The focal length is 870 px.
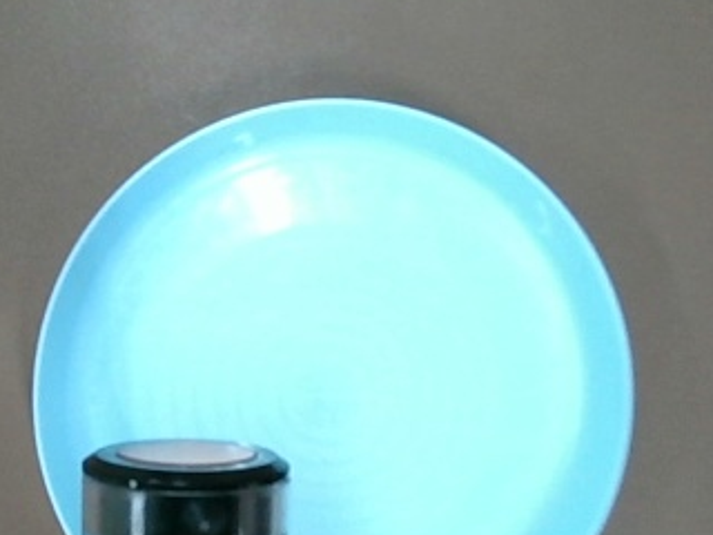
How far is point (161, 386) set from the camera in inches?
10.69

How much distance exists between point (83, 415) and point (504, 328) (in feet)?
0.453

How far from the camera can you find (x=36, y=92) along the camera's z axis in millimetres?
273

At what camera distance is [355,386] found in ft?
0.921

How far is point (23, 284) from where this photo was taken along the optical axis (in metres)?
0.270

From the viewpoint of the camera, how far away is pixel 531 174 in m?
0.276

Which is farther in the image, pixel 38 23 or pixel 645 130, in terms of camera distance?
pixel 645 130

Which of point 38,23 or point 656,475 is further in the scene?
point 656,475

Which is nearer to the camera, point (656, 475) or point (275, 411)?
point (275, 411)

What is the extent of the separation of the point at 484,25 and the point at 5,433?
206 mm

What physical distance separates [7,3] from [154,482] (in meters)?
0.202

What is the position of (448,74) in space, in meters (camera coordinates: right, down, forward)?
(0.029, -0.062, 0.294)

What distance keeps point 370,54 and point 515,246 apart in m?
0.078

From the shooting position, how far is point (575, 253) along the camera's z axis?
28.0 centimetres

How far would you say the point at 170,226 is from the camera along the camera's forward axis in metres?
0.272

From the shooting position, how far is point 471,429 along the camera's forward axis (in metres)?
0.285

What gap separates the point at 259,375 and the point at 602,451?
111mm

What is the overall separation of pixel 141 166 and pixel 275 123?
4.6 cm

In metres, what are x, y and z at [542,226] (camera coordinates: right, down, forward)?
(0.057, -0.012, 0.282)

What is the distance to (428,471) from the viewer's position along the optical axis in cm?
28.3

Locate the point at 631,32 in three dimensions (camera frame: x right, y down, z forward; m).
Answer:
(0.089, -0.076, 0.304)
